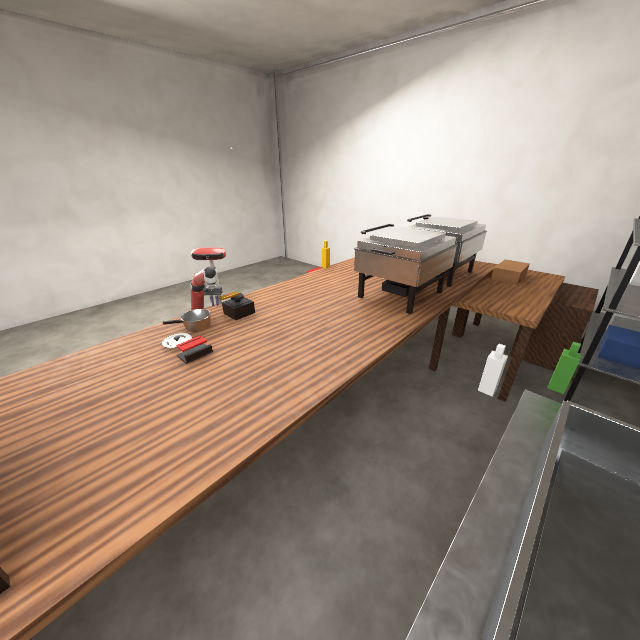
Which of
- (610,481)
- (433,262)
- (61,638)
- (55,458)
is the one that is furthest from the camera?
(433,262)

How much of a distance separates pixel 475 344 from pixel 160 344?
3000mm

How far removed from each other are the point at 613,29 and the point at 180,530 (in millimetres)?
4815

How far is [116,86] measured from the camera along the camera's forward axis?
366.4 cm

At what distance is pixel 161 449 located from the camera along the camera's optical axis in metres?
1.107

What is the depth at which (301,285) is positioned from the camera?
8.542 ft

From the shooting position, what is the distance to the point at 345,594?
53.32 inches

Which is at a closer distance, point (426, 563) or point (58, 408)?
point (58, 408)

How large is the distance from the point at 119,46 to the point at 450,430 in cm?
547.0

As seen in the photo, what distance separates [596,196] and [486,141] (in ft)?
3.975

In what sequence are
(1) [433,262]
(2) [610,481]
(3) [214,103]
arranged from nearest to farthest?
(2) [610,481]
(1) [433,262]
(3) [214,103]

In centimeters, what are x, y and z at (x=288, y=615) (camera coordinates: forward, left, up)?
(129.3, 13.7, -128.1)

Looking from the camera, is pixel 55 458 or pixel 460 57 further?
pixel 460 57

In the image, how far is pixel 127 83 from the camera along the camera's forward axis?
3730mm

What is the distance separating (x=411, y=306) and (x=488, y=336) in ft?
6.050

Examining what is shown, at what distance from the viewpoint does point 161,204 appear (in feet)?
14.527

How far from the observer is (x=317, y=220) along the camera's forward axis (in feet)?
17.618

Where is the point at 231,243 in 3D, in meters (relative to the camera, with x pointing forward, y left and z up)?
(5.468, 1.623, 1.403)

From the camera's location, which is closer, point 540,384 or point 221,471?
point 221,471

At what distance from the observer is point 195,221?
4869mm

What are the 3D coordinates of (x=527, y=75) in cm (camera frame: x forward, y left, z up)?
(289.4, -201.5, 237.4)

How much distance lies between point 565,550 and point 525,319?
170.5 cm

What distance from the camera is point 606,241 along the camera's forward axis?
2.916 m
